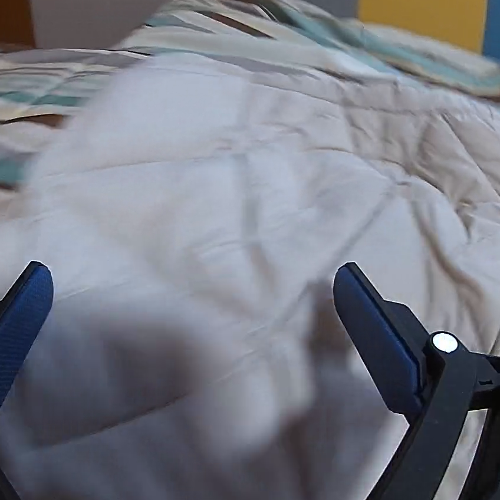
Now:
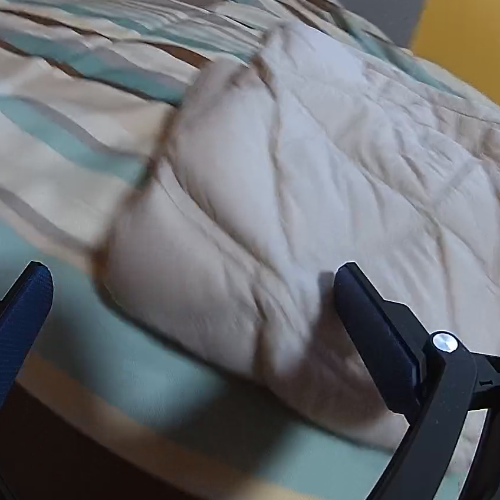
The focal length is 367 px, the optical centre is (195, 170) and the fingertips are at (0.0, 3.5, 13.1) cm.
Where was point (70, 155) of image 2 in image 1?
out of view
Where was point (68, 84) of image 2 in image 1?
out of view
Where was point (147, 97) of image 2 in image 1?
[15, 191]
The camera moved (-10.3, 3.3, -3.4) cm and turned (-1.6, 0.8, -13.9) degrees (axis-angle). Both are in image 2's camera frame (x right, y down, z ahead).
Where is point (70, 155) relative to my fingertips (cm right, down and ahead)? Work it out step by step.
Same point in image 1: out of view, so can't triangulate
Depth ≈ 22.1 cm
Right of the camera ≈ -7.9 cm
Down from the camera ≈ -0.9 cm
Offset = (right, down, depth) − fingertips = (-7.9, -0.9, 22.1) − (0.0, 3.5, 13.1) = (-7.9, -4.4, 9.0) cm
Is that point where the fingertips would close? no
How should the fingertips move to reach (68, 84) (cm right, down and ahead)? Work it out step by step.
Same point in image 1: out of view, so can't triangulate
Depth ≈ 28.9 cm
Right of the camera ≈ -10.7 cm
Down from the camera ≈ -7.2 cm
Offset = (right, down, depth) − fingertips = (-10.7, -7.2, 28.9) − (0.0, 3.5, 13.1) = (-10.7, -10.7, 15.8) cm
Is that point where the fingertips would close? no
